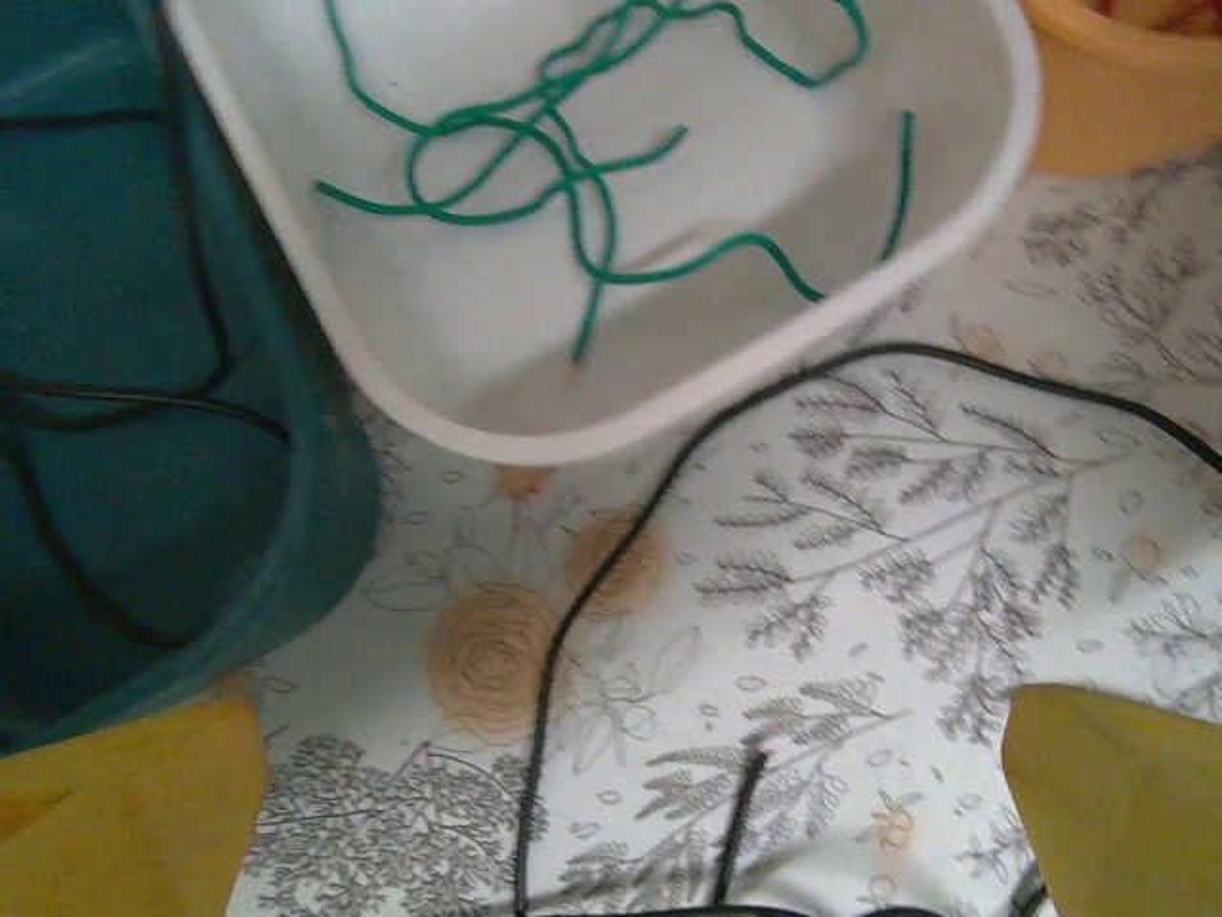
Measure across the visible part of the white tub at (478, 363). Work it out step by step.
True size ≈ 14.9 cm
Edges: (277, 233), (978, 233)
Size in the image = 978 − 277 = 701 px
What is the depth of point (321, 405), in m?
0.161
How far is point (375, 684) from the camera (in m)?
0.208
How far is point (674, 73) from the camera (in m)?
0.234
